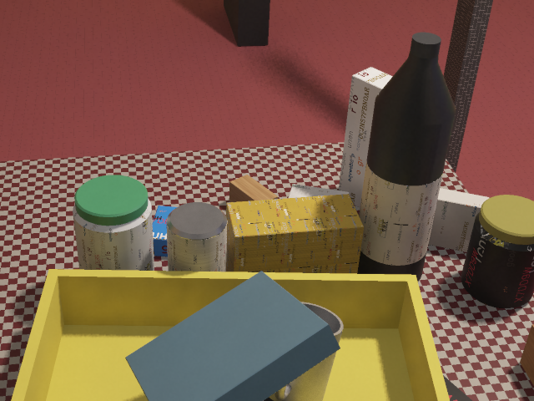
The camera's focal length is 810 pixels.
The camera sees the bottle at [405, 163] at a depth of 88.2cm.
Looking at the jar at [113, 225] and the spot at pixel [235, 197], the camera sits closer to the jar at [113, 225].
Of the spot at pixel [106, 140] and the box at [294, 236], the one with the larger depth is the spot at pixel [106, 140].
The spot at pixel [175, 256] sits 88.3cm from the camera.
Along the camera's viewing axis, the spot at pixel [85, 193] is 88.6cm out.
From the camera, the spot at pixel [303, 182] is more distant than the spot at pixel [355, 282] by 28.5cm.
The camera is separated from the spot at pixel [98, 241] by 87.3cm.
